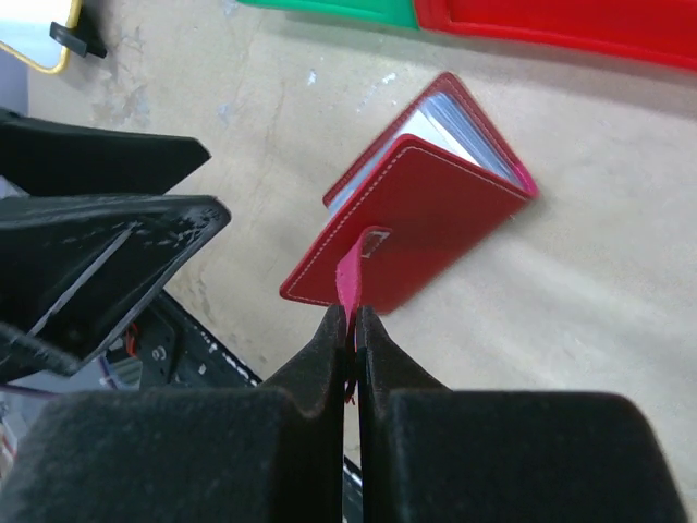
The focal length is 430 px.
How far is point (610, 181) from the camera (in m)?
0.18
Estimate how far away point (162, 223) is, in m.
0.16
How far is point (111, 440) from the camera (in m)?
0.03
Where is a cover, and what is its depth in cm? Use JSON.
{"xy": [436, 213], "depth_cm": 17.8}
